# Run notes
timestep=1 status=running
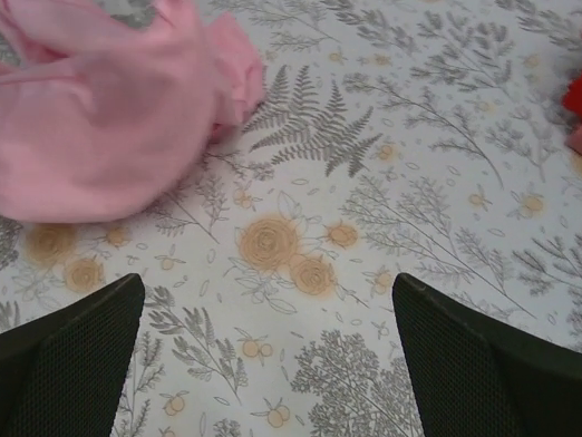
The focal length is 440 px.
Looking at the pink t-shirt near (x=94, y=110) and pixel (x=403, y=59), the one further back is pixel (x=403, y=59).
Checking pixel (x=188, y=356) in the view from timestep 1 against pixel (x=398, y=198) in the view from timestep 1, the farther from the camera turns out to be pixel (x=398, y=198) in the view from timestep 1.
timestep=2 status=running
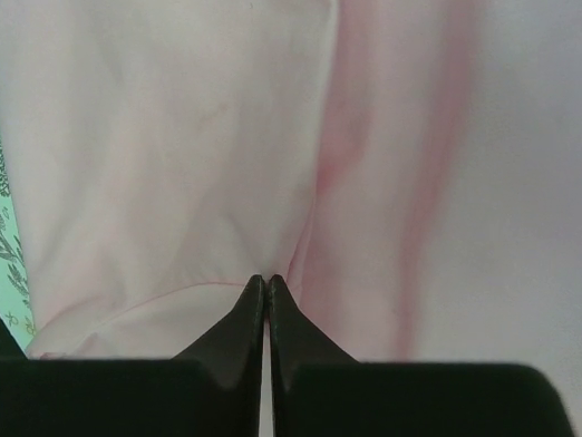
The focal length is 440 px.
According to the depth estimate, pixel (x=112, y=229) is 21.4 cm from the camera.
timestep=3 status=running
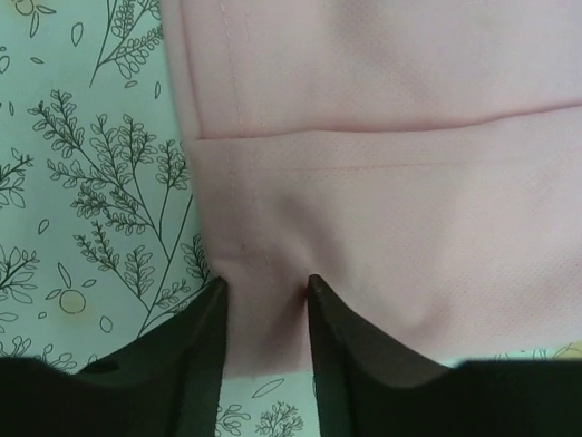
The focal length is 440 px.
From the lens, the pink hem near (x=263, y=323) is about 15.2 cm away.
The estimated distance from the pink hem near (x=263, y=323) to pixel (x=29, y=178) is 9.0 cm.
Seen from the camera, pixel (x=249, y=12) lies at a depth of 13.0 cm.
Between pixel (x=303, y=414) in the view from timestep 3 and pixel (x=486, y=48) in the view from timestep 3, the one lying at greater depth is pixel (x=303, y=414) in the view from timestep 3.
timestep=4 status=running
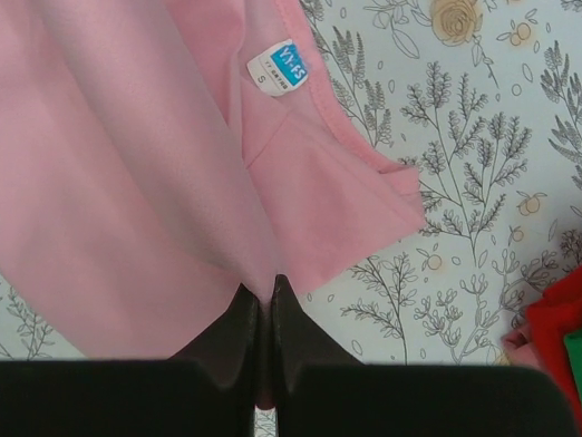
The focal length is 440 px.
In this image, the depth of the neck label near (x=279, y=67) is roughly 22.7 cm.
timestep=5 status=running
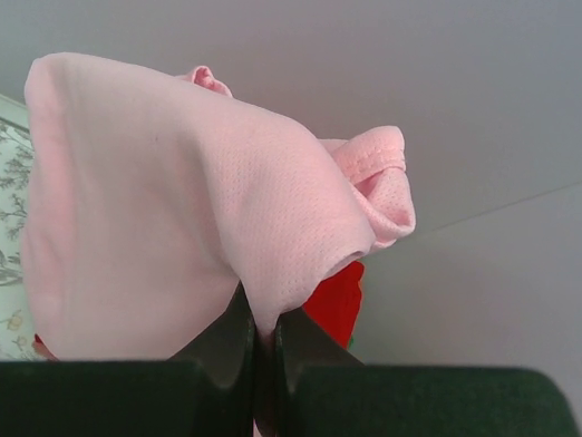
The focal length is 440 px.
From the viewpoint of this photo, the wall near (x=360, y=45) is 30.9 cm away.
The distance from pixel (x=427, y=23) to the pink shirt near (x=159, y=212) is 22.3 cm.
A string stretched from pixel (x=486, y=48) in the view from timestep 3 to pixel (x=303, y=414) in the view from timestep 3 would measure 14.5 cm.
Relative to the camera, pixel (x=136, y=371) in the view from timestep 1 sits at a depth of 29.2 cm.
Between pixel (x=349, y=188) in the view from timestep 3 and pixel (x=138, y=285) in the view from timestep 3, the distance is 7.9 cm.
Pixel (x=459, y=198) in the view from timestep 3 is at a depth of 15.2 cm.
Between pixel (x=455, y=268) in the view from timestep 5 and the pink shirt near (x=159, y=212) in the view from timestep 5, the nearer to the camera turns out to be the pink shirt near (x=159, y=212) in the view from timestep 5.
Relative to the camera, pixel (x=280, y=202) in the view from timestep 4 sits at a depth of 23.8 cm.
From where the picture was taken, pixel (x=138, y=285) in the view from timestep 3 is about 14.8 cm away.
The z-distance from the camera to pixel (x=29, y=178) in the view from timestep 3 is 13.4 cm.
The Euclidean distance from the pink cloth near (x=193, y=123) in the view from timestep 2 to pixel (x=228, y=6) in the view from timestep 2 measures 4.8 cm.
